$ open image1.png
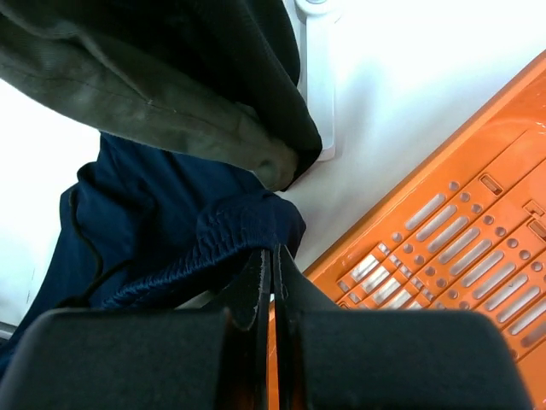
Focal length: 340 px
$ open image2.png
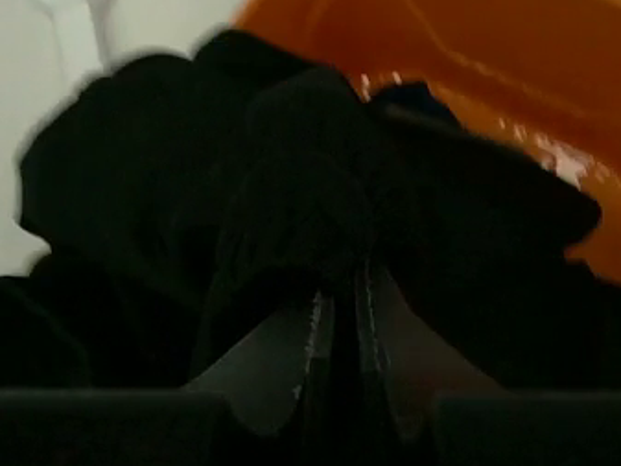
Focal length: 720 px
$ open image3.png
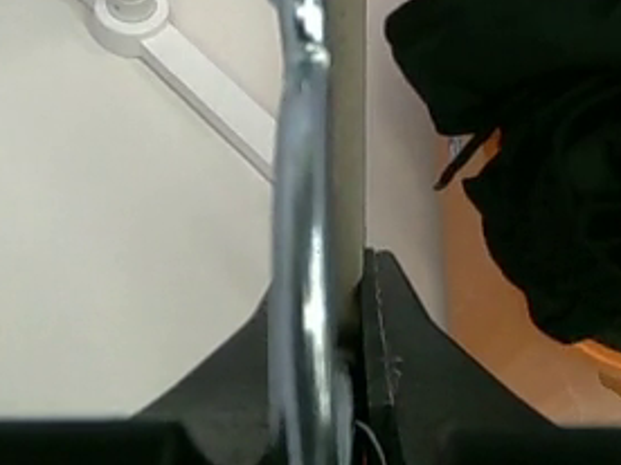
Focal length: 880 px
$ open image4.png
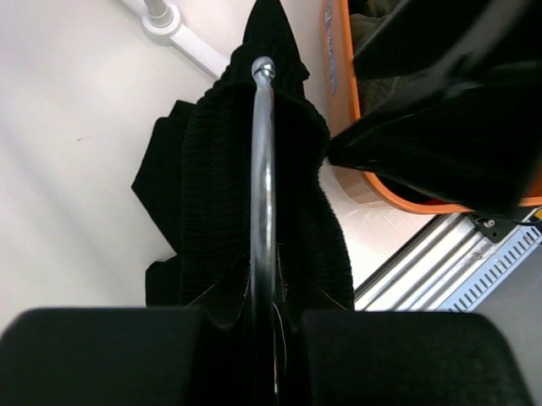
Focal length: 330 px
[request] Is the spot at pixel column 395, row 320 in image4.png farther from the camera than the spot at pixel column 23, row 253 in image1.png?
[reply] No
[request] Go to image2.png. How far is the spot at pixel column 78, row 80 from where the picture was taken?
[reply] 53.5 cm
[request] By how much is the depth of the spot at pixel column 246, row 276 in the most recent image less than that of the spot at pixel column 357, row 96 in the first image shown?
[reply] 27.6 cm
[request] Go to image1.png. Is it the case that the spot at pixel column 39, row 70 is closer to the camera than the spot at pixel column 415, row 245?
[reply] Yes
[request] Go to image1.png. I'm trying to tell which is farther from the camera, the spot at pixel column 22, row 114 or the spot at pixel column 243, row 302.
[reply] The spot at pixel column 22, row 114
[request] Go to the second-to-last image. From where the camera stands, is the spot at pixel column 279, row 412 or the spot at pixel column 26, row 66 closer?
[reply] The spot at pixel column 279, row 412
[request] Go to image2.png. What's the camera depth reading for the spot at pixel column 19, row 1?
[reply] 58.4 cm
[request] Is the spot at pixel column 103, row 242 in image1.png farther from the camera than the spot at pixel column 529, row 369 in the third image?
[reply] No
